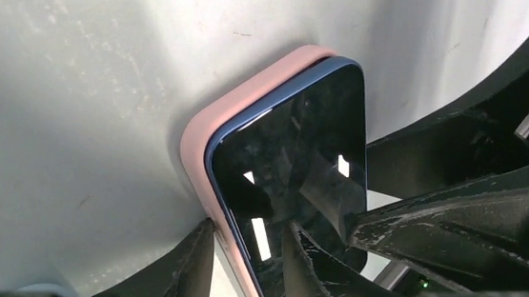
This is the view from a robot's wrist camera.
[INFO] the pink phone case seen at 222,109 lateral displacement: 7mm left
